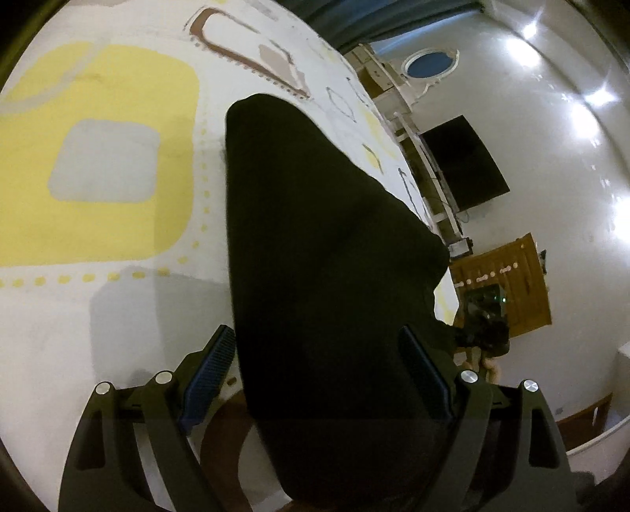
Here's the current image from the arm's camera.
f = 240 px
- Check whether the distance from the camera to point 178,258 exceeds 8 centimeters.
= yes
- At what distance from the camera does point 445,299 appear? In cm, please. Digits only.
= 64.5
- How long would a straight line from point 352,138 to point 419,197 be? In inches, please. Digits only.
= 21.6
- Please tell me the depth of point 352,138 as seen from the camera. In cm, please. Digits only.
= 43.4
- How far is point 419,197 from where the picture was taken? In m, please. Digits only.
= 0.869
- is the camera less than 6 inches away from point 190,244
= yes
